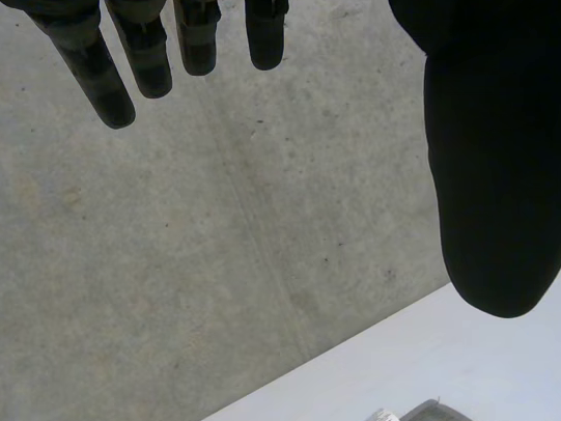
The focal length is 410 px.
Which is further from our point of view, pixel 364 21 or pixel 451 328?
pixel 364 21

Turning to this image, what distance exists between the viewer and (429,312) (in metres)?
0.73

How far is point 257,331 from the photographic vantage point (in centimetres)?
69.5

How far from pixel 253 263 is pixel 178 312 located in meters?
0.15

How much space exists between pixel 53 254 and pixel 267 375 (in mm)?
396

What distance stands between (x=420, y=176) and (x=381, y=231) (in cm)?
14.3

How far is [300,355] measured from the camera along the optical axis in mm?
716

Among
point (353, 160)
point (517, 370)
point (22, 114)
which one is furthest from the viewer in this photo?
point (353, 160)

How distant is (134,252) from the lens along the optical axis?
63.9 cm

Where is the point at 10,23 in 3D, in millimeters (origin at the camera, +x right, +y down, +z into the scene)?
(-395, -275, 602)

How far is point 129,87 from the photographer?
0.65 m

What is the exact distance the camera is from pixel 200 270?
2.199 ft

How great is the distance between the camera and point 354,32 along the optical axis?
78.1 centimetres

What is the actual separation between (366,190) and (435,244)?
0.19 m

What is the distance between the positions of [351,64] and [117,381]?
682 mm

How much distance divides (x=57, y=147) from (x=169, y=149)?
16.4 cm

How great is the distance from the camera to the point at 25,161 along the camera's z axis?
1.961 ft

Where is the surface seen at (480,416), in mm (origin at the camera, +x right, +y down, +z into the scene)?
(214, 220, 424)

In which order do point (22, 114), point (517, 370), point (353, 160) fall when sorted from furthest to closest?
point (353, 160) → point (22, 114) → point (517, 370)

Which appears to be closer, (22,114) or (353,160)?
(22,114)

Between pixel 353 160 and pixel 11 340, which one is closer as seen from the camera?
pixel 11 340

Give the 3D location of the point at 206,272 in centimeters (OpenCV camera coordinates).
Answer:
(-12.2, 10.3, 67.3)

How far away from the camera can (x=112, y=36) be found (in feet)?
2.12
